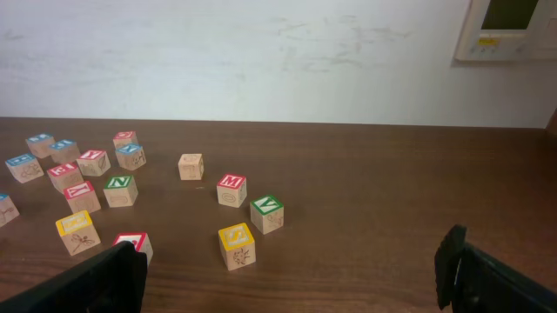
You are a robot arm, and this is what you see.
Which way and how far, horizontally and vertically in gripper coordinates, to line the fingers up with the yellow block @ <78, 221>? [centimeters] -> 22.0cm left, 12.4cm down
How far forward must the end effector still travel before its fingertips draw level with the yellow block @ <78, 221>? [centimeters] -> about 17.8cm
